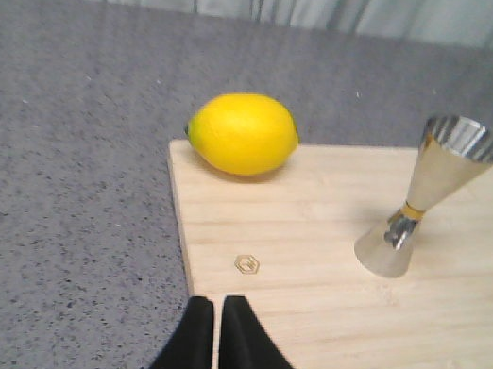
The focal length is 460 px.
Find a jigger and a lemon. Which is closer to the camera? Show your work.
Jigger: at (459, 149), depth ≈ 28.9 cm
Lemon: at (243, 133), depth ≈ 34.6 cm
Comparison: 28.9 < 34.6
Answer: jigger
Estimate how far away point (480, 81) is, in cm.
66.8
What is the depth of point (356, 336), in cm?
29.7
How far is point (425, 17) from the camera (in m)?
0.744
